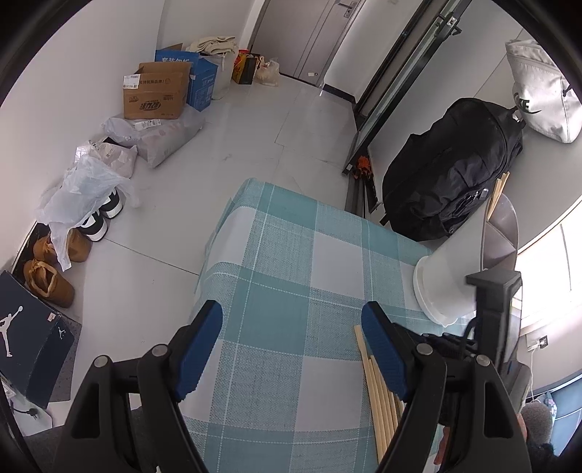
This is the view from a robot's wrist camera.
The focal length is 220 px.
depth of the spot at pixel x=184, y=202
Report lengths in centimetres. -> 71.0 centimetres
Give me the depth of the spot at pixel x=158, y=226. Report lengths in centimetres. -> 63.2 centimetres
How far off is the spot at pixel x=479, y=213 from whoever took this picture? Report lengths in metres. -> 0.190 metres
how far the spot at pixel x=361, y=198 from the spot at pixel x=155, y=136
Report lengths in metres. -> 0.937 metres
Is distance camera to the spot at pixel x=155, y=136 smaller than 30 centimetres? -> nope
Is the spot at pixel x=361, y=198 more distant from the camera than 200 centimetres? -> nope
